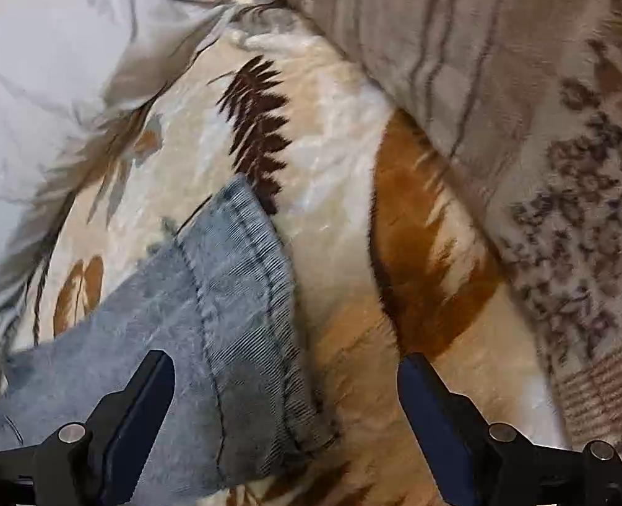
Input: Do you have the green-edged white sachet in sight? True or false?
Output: False
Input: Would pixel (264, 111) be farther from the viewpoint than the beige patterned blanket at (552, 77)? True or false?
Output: True
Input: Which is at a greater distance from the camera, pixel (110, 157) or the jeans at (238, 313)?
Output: Pixel (110, 157)
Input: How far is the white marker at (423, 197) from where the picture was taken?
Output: White marker not visible
